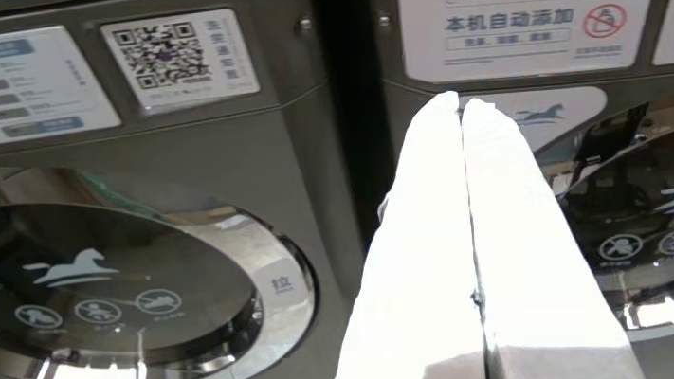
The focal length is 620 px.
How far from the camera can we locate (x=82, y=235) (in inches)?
28.12

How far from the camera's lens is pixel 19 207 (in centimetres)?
66.4

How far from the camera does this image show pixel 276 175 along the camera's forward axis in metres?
0.637

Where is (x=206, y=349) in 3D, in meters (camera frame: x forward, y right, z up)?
(0.931, -0.184, -0.227)

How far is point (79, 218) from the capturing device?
2.256ft

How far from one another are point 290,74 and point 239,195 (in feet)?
0.536

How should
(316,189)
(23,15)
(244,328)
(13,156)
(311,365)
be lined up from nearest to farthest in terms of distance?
1. (23,15)
2. (13,156)
3. (316,189)
4. (244,328)
5. (311,365)

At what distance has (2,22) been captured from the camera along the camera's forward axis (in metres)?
0.467

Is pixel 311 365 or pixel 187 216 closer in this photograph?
pixel 187 216

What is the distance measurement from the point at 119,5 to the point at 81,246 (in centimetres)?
35.5

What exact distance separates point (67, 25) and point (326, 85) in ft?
0.703

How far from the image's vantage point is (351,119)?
2.147ft

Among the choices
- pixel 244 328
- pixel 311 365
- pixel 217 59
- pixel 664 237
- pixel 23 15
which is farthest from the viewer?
pixel 311 365

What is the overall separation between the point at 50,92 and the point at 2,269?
1.097ft

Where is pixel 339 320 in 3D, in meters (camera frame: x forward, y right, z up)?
(0.904, 0.006, -0.185)

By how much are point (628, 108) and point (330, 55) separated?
279mm

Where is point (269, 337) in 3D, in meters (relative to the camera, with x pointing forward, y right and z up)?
(0.892, -0.091, -0.204)

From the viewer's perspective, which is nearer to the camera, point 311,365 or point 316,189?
point 316,189

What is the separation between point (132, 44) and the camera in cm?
49.5

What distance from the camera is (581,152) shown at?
60.9 centimetres

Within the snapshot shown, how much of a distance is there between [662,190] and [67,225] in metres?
0.656

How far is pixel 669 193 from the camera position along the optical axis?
0.689 metres

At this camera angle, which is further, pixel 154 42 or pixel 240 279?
pixel 240 279
